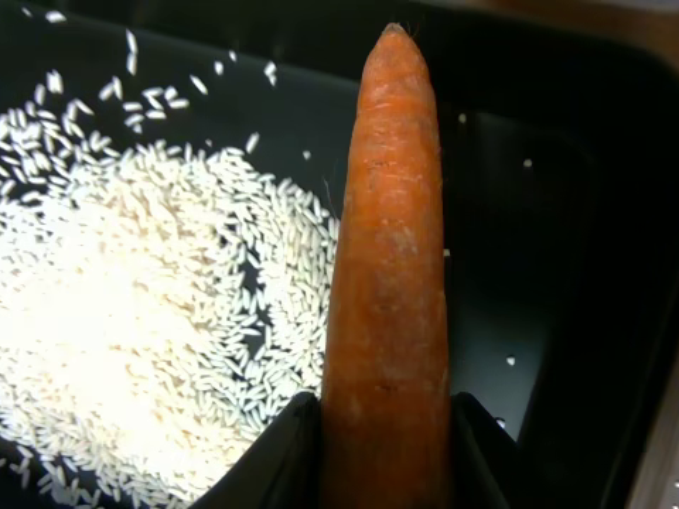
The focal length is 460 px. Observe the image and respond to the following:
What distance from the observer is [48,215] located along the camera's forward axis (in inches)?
6.56

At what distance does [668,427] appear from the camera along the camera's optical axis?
0.399 feet

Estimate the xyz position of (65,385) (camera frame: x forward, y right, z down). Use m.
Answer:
(0.166, -0.094, 0.045)

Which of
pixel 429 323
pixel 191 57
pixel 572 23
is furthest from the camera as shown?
pixel 191 57

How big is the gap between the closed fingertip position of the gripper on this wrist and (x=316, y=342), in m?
0.05

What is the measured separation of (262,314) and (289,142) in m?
0.06

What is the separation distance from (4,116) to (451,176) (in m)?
0.16

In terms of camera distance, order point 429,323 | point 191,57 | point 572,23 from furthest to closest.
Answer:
point 191,57, point 572,23, point 429,323

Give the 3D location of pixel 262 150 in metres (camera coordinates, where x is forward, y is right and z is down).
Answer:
(0.148, -0.024, -0.033)

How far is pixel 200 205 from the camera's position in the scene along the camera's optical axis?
153mm

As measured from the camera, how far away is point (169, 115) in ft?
0.51

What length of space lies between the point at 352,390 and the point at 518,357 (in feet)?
0.24

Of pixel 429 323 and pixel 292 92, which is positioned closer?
pixel 429 323

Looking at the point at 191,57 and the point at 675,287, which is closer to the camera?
the point at 675,287

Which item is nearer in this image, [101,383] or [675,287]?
[675,287]

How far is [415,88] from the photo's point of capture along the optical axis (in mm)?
106

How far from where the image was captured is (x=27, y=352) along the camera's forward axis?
0.17 metres

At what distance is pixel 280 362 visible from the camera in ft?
0.48

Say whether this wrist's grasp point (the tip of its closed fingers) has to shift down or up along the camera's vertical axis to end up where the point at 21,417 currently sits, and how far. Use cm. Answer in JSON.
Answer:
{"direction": "down", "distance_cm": 2.4}

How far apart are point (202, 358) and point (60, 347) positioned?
0.175 ft

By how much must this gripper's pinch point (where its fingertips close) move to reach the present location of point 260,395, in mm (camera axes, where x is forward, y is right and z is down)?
(54, -32, 11)

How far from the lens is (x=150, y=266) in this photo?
6.19 inches

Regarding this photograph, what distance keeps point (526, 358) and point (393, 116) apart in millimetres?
80

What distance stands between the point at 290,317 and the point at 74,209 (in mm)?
85

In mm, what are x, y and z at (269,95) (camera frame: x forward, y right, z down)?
(147, -22, -50)

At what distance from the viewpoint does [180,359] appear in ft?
0.51

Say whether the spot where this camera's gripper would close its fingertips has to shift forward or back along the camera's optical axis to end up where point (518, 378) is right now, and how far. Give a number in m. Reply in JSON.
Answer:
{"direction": "forward", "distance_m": 0.037}
